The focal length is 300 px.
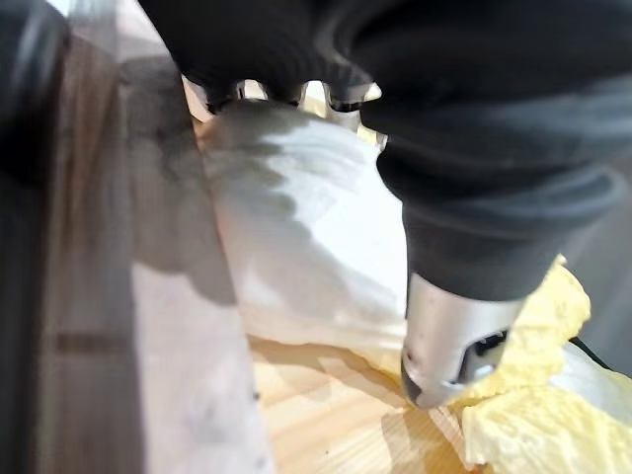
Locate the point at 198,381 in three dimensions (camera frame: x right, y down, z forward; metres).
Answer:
(-0.026, 0.028, 0.063)

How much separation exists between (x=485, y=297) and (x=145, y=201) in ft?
0.290

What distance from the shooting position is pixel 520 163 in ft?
0.159

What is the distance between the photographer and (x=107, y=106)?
0.100 m

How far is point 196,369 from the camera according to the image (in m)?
0.064

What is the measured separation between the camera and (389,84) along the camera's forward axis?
2.17 inches

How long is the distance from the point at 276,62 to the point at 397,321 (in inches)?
3.93

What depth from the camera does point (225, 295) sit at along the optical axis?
0.076 m

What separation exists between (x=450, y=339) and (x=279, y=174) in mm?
81

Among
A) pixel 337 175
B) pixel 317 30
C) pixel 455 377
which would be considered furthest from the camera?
pixel 337 175

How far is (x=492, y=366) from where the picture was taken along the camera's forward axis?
7.9 centimetres

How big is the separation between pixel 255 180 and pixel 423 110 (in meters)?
0.074

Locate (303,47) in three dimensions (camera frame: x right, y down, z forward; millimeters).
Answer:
(-5, -44, 67)

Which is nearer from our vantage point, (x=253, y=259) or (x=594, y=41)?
(x=594, y=41)

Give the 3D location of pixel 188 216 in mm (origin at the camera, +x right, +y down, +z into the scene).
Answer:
(-38, -8, 84)

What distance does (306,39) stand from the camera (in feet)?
0.209

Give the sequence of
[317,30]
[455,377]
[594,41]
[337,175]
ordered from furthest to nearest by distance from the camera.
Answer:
[337,175] → [455,377] → [317,30] → [594,41]

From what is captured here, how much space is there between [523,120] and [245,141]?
97 millimetres

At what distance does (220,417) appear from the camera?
0.061m

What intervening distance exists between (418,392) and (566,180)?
0.220ft

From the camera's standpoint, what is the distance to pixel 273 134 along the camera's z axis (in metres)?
0.122

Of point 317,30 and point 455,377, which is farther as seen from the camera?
point 455,377

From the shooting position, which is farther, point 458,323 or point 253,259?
point 253,259
